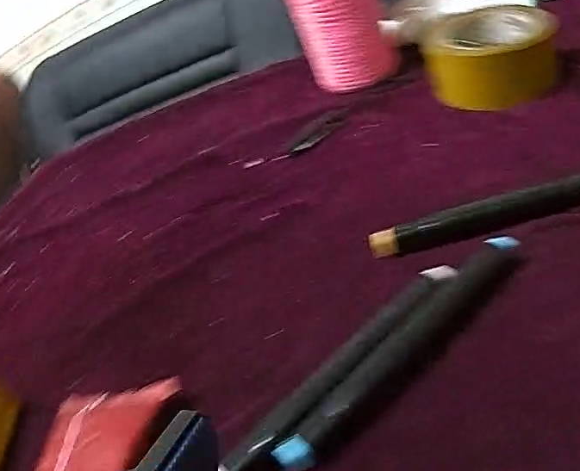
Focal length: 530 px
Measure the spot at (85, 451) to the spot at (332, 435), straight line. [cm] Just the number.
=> 12.5
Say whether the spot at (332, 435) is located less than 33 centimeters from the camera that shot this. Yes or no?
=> Yes
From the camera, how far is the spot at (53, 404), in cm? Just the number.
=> 30.8
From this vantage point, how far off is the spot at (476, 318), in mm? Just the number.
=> 227
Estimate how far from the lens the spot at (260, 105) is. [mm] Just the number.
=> 563
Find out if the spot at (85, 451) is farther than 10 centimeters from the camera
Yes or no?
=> Yes
